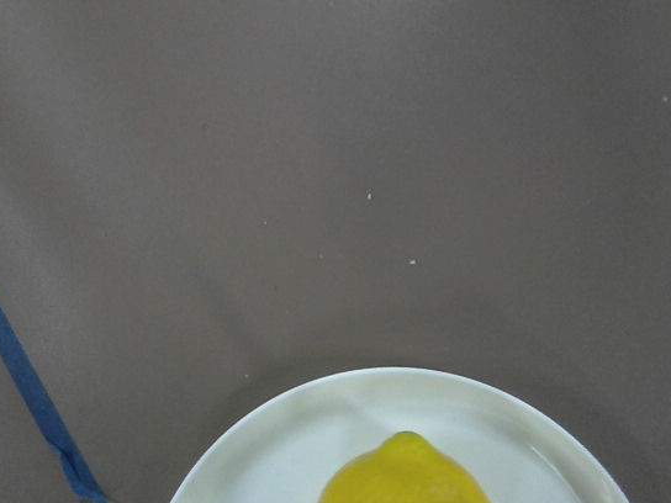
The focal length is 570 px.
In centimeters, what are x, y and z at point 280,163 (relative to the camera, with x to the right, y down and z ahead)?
(-2.3, -3.7, 24.1)

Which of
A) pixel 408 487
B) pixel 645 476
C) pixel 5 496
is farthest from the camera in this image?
pixel 5 496

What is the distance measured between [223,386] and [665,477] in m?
0.170

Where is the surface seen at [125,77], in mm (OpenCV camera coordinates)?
(-92, -76, 253)

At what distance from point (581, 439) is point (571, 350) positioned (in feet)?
0.108

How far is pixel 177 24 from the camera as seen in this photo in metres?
0.255

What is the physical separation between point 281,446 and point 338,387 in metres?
0.031

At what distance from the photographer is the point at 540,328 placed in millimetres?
220

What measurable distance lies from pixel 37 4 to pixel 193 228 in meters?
0.130

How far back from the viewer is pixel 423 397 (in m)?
0.210

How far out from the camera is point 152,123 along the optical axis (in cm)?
24.9

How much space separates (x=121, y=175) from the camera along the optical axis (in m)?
0.246

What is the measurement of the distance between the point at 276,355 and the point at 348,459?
0.048 meters

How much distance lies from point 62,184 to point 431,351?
0.170m

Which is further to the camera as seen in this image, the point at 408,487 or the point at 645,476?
the point at 645,476

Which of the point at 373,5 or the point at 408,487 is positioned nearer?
the point at 408,487

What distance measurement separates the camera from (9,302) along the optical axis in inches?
9.52

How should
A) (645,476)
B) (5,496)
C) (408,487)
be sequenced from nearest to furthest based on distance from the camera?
(408,487) → (645,476) → (5,496)

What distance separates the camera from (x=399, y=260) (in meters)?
0.230

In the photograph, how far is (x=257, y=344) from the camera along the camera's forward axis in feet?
0.752

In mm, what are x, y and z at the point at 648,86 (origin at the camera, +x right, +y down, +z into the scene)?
(127, -67, 232)

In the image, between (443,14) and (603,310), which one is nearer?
(603,310)

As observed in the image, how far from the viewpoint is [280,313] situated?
0.756 feet
